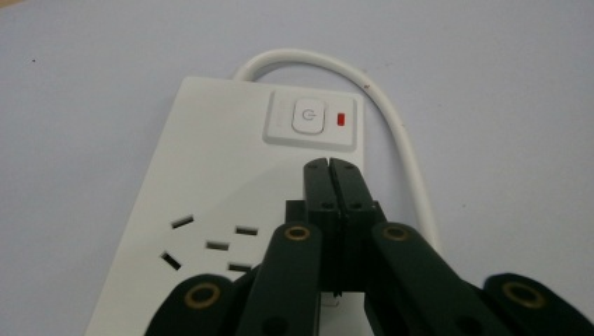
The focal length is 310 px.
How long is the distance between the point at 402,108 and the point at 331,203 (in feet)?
0.357

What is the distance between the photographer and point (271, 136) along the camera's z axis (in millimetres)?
125

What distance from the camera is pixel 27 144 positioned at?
0.494 feet

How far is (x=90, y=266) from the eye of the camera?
12.5 cm

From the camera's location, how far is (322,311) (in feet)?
0.259

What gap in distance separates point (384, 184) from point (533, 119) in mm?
98

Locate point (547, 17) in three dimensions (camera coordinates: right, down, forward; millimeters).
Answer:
(174, -105, 210)

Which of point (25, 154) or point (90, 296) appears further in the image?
point (25, 154)

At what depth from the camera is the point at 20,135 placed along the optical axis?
0.501ft

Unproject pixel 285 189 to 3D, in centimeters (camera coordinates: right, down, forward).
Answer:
(-0.5, 0.8, 11.5)

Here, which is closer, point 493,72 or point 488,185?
point 488,185

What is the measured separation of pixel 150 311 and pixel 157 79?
12.9cm

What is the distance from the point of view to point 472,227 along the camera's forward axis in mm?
138

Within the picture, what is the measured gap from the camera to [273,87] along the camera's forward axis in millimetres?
139

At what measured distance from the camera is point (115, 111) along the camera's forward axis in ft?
0.530

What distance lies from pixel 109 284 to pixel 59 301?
1.61 inches

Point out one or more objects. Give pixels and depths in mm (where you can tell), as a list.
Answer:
- socket (210, 247): 105 mm
- small red light (341, 121): 130 mm
- cord (391, 119)
- switch (310, 116): 130 mm
- strip (210, 203): 112 mm

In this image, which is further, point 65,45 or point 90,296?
point 65,45
